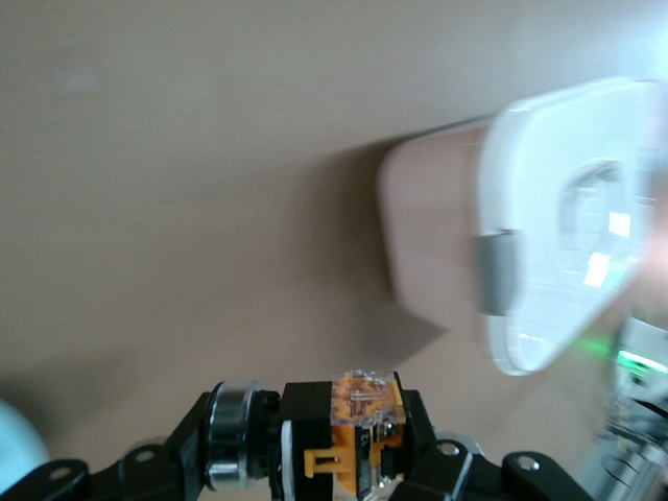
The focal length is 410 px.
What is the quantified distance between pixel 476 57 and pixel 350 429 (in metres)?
0.509

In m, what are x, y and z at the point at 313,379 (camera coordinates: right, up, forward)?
(-0.024, -0.124, 0.404)

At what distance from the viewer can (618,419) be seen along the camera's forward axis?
3.690 ft

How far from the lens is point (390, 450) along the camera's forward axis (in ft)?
0.399

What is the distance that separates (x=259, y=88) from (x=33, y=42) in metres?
0.147

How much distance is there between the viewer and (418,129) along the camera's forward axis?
0.449 metres

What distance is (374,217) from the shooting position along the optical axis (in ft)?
1.396

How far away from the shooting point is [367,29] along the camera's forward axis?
1.271 feet

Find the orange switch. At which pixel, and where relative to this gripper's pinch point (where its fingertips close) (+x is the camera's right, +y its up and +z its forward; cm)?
(361, 424), offset (1.8, 1.2, -4.4)

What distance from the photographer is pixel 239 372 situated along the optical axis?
0.350 meters

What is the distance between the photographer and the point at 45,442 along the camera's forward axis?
0.266m

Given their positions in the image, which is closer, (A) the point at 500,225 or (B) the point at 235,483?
(B) the point at 235,483

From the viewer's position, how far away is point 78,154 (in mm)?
256

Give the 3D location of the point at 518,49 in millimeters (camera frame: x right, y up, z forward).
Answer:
(250, 284, 554)

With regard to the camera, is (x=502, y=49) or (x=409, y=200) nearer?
(x=409, y=200)

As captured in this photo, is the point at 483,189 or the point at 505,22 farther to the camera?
the point at 505,22

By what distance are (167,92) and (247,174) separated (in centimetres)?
8.3

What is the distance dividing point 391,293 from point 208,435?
1.144ft
